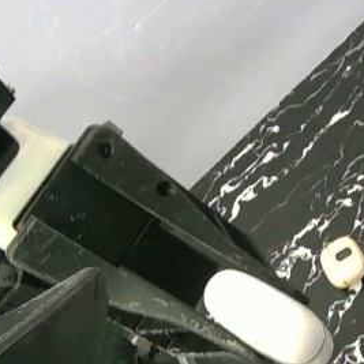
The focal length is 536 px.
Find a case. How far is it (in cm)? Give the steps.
Pixel: (267, 316)
Edge pixels: (206, 284), (329, 357)
Size in the image = √((329 − 206)² + (357 − 284)²) = 143 px
Physical size ≈ 5.5 cm
Depth = focal length × physical size / size in the image = 536 × 5.5 / 143 = 20.6 cm
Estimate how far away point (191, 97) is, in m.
0.78
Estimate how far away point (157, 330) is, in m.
0.26
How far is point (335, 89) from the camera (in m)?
0.74
